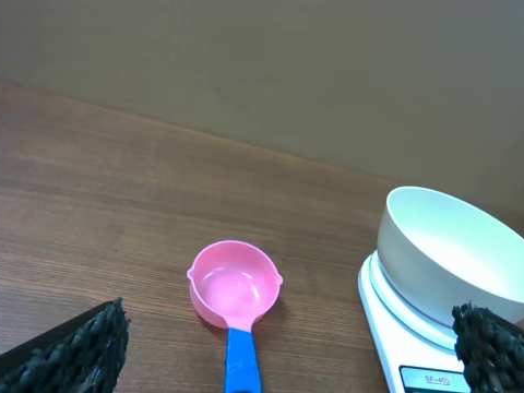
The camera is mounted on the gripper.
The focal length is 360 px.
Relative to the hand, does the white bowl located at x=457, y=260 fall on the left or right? right
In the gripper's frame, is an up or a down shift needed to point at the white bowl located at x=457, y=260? down
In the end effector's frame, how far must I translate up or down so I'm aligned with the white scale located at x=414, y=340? 0.174 metres down
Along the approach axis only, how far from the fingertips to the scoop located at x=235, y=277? 0.189 metres
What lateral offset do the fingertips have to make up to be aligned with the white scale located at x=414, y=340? 0.100 metres to the right
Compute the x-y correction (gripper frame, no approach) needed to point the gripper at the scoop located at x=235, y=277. 0.059 metres to the left, 0.137 metres down
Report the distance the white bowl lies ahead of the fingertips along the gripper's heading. 0.261 metres
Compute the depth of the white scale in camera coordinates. 0.307 metres
